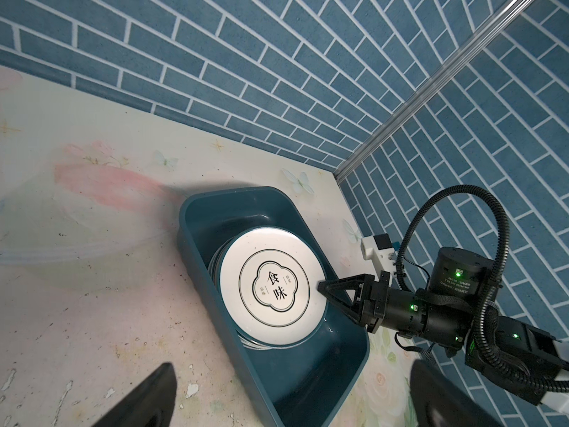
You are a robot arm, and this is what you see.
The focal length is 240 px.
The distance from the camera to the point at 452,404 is 0.063 m.
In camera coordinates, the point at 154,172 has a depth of 0.435 m.
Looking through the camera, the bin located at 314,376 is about 0.395 m away.
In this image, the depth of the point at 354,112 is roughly 0.730 m.
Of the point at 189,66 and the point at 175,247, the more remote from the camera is the point at 189,66.
